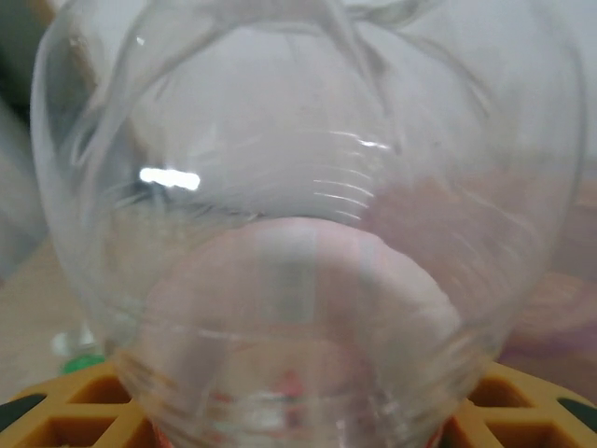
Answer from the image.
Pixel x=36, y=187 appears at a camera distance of 0.853 m.
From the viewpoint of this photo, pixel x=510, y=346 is 0.414 m away.
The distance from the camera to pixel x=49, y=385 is 0.068 m.
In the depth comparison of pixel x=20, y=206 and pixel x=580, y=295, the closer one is pixel x=580, y=295.
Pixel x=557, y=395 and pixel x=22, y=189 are 1.016 m apart.
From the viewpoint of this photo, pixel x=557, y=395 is 0.064 m away.
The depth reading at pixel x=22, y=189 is 0.824 m.
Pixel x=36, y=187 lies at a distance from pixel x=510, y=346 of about 0.983 m.
